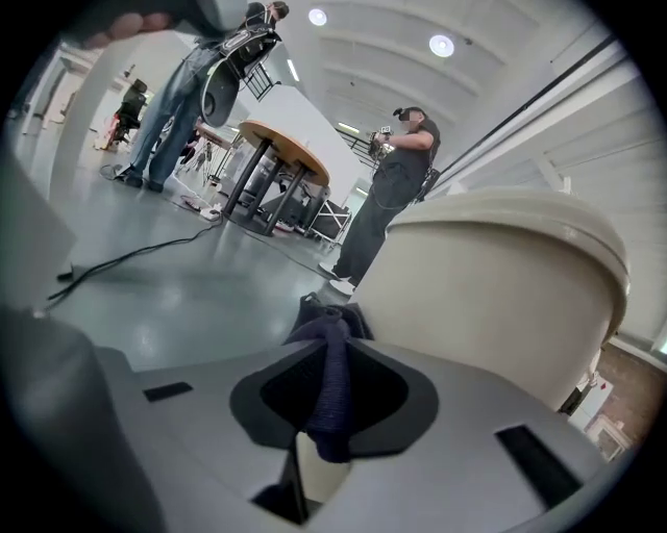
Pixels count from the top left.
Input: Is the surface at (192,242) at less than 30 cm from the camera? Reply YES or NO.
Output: NO
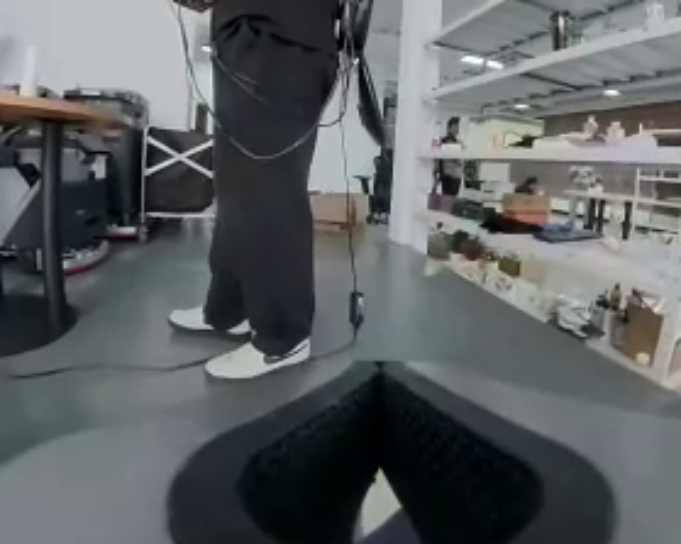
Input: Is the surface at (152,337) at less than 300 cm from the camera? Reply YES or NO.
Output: YES
